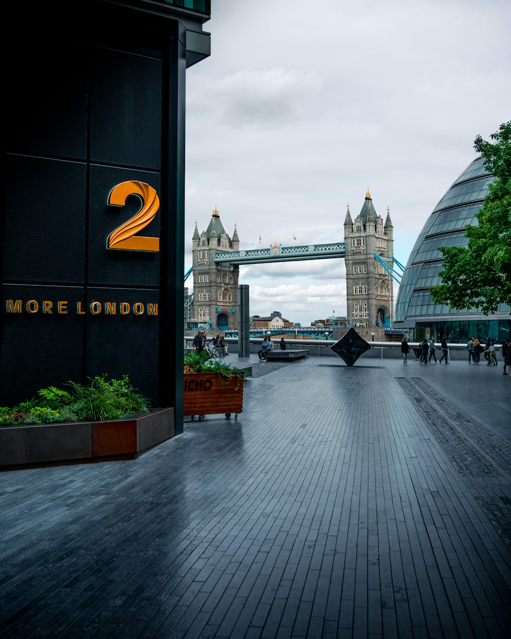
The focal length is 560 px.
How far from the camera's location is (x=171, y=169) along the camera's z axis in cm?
1082

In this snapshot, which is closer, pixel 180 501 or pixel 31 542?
pixel 31 542

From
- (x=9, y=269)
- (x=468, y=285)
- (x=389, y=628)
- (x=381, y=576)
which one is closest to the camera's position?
(x=389, y=628)

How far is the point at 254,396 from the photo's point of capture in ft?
55.8

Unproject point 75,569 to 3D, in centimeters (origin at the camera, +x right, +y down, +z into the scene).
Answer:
(-153, 212, 477)

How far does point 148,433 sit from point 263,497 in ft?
10.1

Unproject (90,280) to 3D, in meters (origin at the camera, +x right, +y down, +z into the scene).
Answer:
(-2.90, -0.69, 9.86)

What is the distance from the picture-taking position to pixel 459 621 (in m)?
3.94

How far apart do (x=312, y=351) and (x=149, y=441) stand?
3332 centimetres

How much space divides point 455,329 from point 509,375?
31.1 metres

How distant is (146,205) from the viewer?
10.4 m

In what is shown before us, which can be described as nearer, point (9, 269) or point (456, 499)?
point (456, 499)

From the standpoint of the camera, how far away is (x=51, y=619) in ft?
13.1

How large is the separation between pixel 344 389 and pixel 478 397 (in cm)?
409

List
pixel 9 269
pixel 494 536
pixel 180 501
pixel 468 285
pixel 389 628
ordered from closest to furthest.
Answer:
pixel 389 628 < pixel 494 536 < pixel 180 501 < pixel 9 269 < pixel 468 285

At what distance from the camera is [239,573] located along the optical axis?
471cm

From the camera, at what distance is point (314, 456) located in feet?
29.4

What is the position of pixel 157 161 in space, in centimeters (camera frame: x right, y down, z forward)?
(-187, -301, 1071)

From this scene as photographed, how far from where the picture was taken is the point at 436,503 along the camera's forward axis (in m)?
6.53

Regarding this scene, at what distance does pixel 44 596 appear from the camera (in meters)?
4.31

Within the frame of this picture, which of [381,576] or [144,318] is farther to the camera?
[144,318]

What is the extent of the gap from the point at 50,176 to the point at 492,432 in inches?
372

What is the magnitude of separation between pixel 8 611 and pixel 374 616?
2.65 metres
